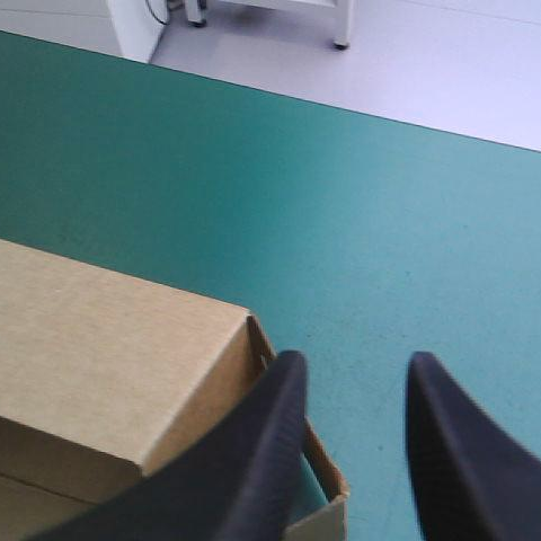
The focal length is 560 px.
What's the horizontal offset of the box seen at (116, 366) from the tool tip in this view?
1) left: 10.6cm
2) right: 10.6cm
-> 1)
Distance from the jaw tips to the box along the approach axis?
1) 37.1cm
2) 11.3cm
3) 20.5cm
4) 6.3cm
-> 2)
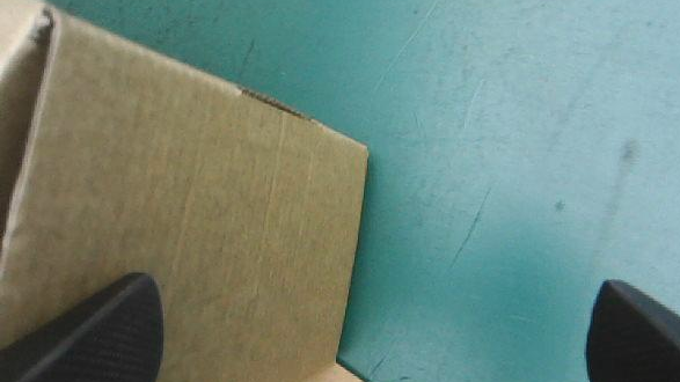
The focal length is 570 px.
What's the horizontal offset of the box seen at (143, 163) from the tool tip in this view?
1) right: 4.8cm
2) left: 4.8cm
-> 2)
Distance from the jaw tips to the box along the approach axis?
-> 0.8cm
